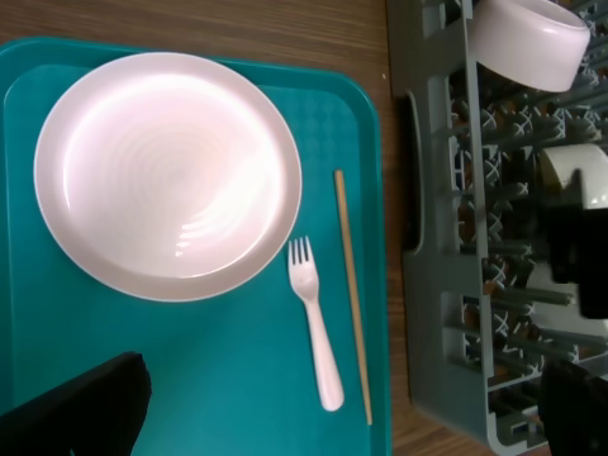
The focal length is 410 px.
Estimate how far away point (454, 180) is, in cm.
35.6
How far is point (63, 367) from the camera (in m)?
0.292
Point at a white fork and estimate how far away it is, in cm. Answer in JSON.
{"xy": [316, 323], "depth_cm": 35.9}
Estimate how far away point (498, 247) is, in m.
0.379
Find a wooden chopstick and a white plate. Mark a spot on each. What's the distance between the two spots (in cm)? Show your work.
Wooden chopstick: pixel (352, 298), depth ≈ 38.1 cm
White plate: pixel (167, 175), depth ≈ 31.9 cm
Gap across the image ≈ 17.9 cm
Depth gap = 38.1 − 31.9 = 6.2 cm
Straight-line distance = √(gap across the image² + depth gap²) = √(17.9² + 6.2²) = 18.9 cm
